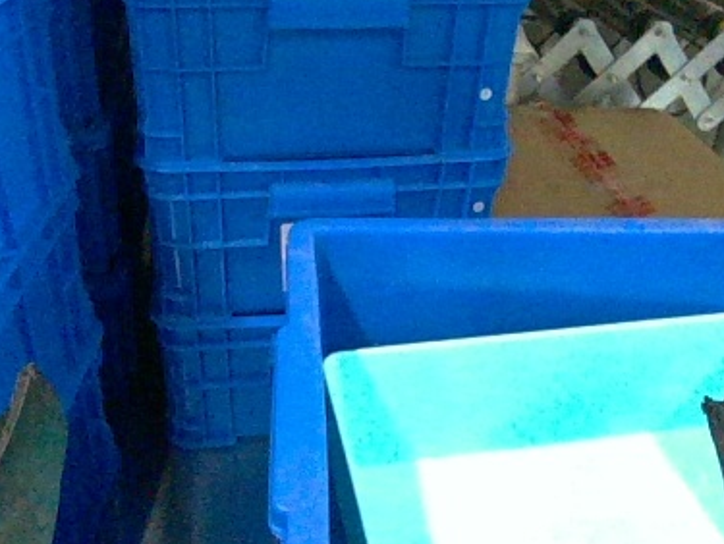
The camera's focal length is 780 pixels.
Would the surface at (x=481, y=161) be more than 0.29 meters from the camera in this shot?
yes
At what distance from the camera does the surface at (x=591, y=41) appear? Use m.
1.14
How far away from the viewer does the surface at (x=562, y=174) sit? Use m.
0.96
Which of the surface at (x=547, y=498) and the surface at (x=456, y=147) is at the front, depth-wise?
surface at (x=547, y=498)
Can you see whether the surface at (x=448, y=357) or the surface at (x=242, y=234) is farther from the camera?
surface at (x=242, y=234)
